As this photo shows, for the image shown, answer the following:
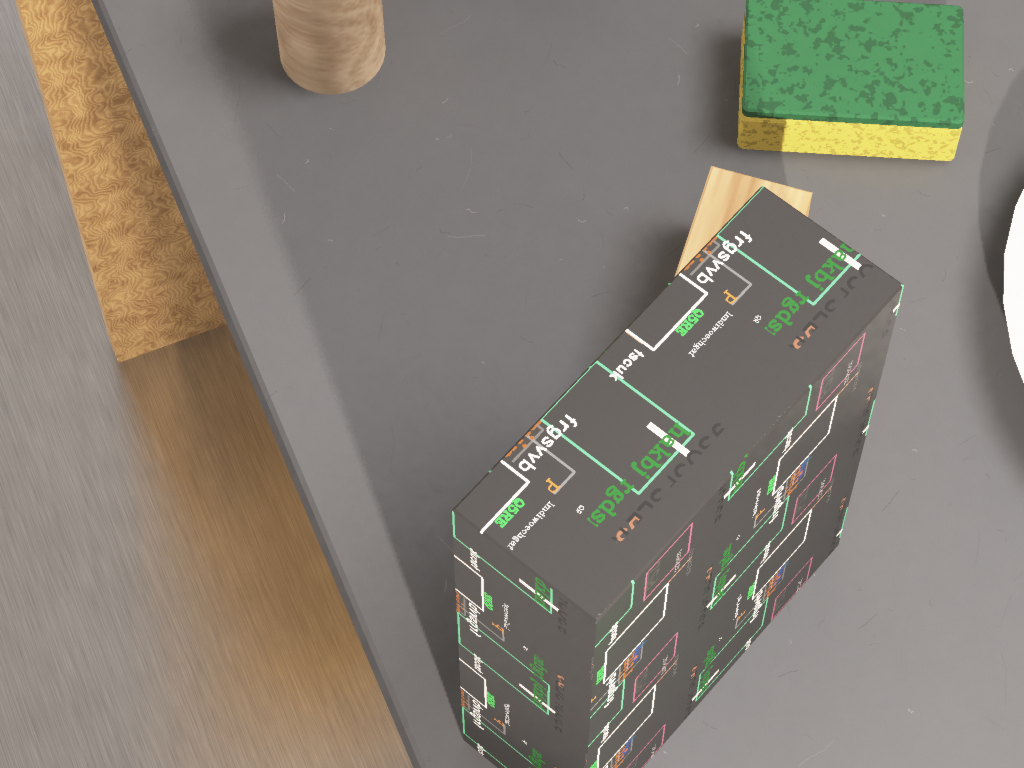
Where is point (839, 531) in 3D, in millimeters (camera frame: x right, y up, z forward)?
(126, -57, 1050)

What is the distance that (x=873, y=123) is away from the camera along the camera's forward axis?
112.5 centimetres

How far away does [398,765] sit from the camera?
182.6 cm

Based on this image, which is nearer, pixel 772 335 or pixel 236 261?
pixel 772 335

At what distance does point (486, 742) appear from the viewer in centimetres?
100.9

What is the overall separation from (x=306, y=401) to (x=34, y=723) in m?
0.81

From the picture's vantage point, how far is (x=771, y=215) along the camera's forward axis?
0.90 m

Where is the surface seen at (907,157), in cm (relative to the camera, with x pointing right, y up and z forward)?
(16.6, 9.5, 114.6)

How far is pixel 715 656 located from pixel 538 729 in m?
0.09

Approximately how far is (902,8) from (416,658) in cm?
34.7

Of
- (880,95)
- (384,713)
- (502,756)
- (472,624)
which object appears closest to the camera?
(472,624)

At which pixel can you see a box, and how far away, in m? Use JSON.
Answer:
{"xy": [670, 497], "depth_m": 0.848}

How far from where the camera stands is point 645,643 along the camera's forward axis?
89.9cm

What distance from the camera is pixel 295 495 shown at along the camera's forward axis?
1919mm

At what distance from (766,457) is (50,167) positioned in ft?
4.13

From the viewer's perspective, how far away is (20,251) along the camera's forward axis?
2011mm

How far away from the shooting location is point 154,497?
6.293 ft

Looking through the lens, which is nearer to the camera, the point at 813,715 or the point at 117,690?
the point at 813,715
